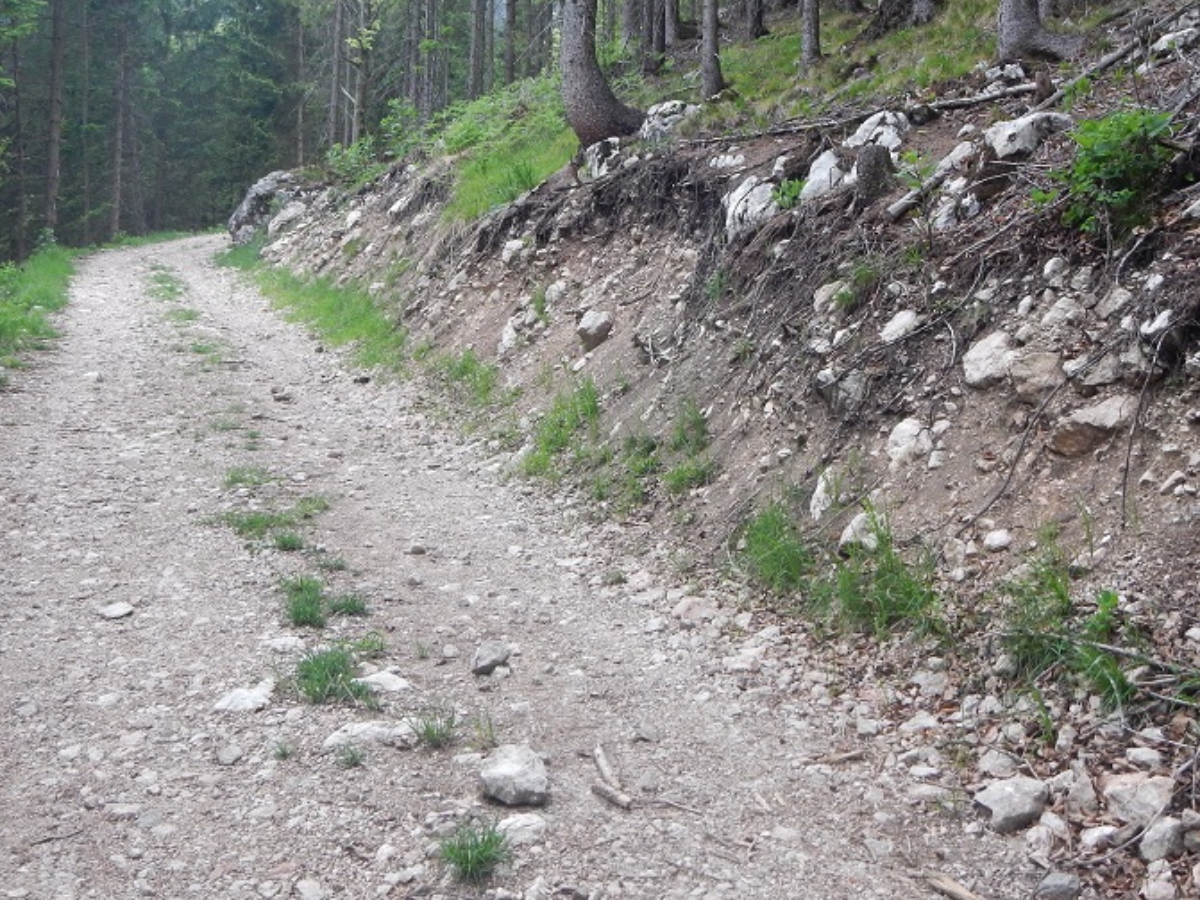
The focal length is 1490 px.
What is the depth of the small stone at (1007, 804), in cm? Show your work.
Opposite edges: (973, 800), (1048, 800)
Physical size ~ 19.4 cm
Size in pixels = 1048 - 973 = 75 px
Distance = focal length * physical size / size in pixels = 1490 * 19.4 / 75 = 385.4 cm
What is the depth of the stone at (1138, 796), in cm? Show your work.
Opposite edges: (1101, 793), (1174, 793)
Physical size ~ 18.5 cm
Size in pixels = 1174 - 1101 = 73 px
Distance = focal length * physical size / size in pixels = 1490 * 18.5 / 73 = 377.6 cm
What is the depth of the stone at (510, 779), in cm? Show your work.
Opposite edges: (478, 776), (549, 776)
Physical size ~ 17.8 cm
Size in pixels = 549 - 478 = 71 px
Distance = focal length * physical size / size in pixels = 1490 * 17.8 / 71 = 373.5 cm
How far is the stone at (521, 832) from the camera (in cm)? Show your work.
Opposite edges: (496, 829), (547, 826)
Physical size ~ 12.2 cm
Size in pixels = sqrt((547 - 496)**2 + (829 - 826)**2) = 51 px
Distance = focal length * physical size / size in pixels = 1490 * 12.2 / 51 = 356.4 cm
